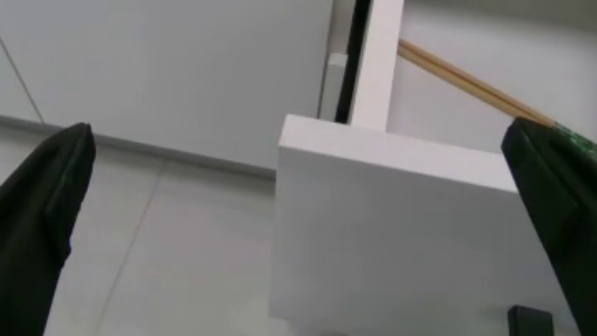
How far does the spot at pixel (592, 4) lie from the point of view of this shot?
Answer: about 22.0 inches
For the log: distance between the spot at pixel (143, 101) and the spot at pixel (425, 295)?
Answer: about 18.4 inches
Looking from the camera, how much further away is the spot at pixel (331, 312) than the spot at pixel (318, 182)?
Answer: about 5.3 inches
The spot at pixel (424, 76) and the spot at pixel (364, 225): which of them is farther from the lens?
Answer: the spot at pixel (424, 76)
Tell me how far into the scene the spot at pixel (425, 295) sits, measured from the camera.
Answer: about 12.2 inches
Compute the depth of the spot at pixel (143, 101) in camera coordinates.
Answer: about 26.1 inches
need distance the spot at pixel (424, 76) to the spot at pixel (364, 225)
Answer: about 10.6 inches
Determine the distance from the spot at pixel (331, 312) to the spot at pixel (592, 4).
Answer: about 16.8 inches
